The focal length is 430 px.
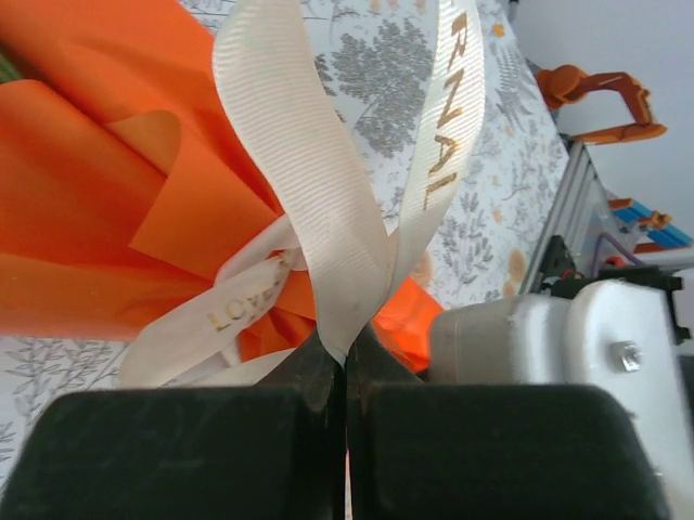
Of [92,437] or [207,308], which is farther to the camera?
[207,308]

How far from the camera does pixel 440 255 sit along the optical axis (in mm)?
400

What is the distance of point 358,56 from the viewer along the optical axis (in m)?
0.353

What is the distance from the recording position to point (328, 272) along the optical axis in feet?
0.345

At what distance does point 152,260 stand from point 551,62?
2.147 feet

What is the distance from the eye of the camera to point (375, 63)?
367 millimetres

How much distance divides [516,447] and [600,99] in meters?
0.743

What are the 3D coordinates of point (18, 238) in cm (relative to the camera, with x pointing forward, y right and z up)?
(15.4, -11.9, 0.8)

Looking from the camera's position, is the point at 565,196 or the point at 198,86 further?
the point at 565,196

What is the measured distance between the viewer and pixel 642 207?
2.329 feet

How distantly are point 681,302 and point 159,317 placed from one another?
444 millimetres

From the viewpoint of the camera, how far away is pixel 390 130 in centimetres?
37.0

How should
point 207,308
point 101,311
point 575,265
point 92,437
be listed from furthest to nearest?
point 575,265 > point 207,308 > point 101,311 > point 92,437

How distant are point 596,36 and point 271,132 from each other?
0.659 meters

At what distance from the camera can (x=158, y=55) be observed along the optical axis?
6.79 inches

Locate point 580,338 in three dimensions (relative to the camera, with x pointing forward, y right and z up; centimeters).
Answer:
(6.9, 3.9, -1.3)

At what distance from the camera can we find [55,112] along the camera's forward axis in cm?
15.6
